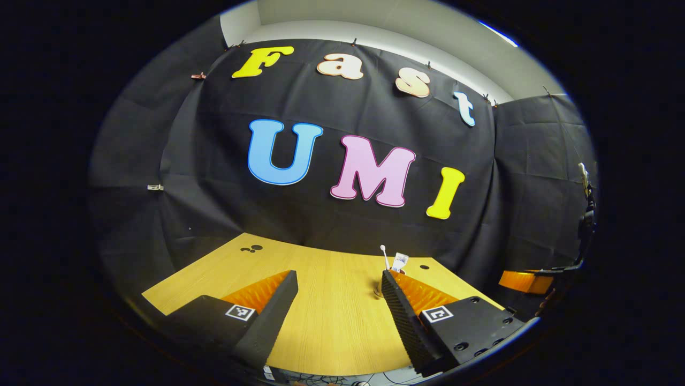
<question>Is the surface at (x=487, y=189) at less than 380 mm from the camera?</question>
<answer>no</answer>
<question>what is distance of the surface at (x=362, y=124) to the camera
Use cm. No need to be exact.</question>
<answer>67 cm</answer>
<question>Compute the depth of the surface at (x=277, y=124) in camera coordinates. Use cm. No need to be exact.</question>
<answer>64 cm</answer>
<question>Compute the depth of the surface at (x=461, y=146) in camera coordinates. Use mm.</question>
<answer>702 mm</answer>
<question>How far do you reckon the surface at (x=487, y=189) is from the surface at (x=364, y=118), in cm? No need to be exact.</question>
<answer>86 cm</answer>
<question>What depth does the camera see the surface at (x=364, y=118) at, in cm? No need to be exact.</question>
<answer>67 cm</answer>
